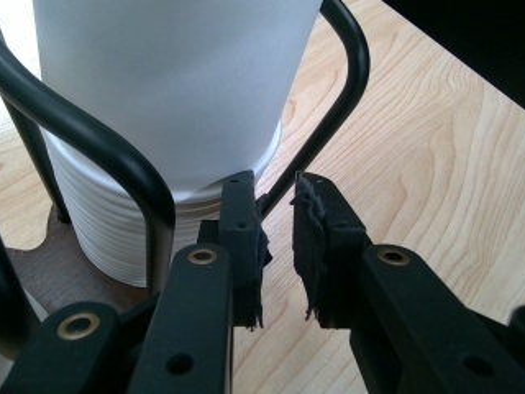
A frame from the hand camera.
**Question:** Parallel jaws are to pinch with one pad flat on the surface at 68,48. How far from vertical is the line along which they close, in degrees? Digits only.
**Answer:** 84

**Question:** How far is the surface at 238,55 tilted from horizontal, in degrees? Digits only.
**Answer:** 79

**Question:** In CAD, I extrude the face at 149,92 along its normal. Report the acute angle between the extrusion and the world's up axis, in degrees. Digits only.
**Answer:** 80

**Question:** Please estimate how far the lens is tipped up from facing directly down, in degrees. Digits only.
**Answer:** 35

